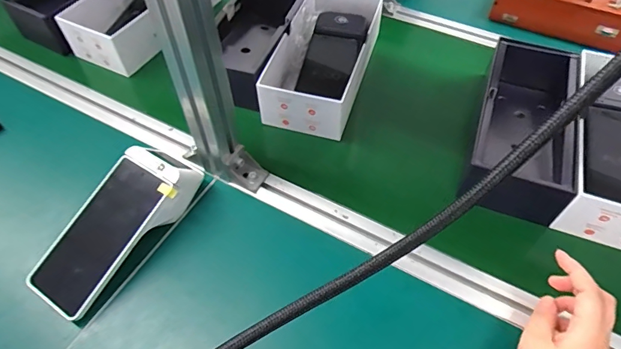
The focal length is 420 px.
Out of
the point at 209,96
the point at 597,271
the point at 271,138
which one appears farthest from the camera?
the point at 271,138

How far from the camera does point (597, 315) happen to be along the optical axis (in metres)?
0.348

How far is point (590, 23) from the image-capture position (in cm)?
67.0

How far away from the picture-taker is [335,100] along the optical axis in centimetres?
53.0

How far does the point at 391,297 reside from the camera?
42.8 cm

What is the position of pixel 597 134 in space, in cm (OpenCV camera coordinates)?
(36.3, -5.1, 52.8)

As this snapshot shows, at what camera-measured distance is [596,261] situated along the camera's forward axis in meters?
0.500

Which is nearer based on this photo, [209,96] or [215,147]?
[209,96]

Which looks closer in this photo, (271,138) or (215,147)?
(215,147)

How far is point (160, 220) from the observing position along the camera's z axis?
470 mm

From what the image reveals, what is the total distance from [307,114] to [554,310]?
0.354 meters

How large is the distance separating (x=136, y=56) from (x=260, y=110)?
0.908 feet

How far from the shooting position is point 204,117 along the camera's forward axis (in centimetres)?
46.7

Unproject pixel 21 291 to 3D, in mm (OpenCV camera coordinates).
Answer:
(-305, 123, 440)

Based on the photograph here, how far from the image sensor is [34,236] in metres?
0.488

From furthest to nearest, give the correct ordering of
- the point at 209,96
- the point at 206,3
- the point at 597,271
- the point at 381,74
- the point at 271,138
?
1. the point at 381,74
2. the point at 271,138
3. the point at 597,271
4. the point at 209,96
5. the point at 206,3

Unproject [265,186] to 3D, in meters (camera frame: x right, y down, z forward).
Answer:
(-0.058, 0.016, 0.536)

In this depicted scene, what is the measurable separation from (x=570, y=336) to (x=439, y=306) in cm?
11.5

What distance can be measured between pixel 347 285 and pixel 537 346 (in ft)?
1.004

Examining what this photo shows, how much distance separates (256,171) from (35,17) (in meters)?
0.474

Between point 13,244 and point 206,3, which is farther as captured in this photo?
point 13,244

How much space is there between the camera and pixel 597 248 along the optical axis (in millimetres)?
499

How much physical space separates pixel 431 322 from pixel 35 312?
0.409m
